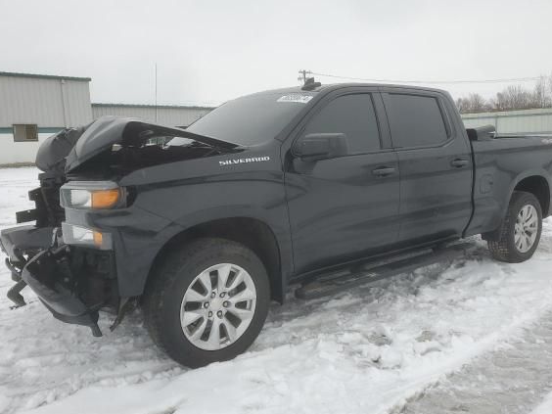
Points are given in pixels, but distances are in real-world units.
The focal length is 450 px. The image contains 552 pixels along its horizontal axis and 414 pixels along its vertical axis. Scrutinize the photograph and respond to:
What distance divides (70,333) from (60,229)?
809mm

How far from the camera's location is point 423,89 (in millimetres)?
4283

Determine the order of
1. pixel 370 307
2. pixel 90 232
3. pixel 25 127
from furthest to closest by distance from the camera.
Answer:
1. pixel 25 127
2. pixel 370 307
3. pixel 90 232

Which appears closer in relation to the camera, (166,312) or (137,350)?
(166,312)

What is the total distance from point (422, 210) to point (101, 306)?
2.66 m

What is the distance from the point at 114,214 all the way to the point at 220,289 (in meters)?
0.80

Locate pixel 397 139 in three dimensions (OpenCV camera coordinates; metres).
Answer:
(1.03, -0.57, 3.81)

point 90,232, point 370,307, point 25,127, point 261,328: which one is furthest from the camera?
point 25,127

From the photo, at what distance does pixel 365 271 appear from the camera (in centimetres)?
363

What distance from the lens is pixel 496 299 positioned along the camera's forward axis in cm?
387

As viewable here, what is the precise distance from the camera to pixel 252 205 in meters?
2.95

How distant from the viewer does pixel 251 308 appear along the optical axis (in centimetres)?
300

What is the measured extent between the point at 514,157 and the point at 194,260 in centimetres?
364

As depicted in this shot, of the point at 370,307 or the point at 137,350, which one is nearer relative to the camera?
the point at 137,350

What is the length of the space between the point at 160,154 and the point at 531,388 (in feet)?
8.65

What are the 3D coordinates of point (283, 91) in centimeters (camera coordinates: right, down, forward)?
(6, -98, 387)

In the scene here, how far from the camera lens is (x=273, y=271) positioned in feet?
10.5

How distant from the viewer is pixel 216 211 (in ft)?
9.30

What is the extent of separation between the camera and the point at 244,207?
292 centimetres

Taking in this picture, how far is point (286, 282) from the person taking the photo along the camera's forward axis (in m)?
3.24

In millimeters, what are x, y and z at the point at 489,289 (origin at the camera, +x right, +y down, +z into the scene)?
(1988, 764, 4116)

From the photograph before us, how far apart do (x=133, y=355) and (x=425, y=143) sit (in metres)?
2.96

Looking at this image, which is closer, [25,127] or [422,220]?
[422,220]
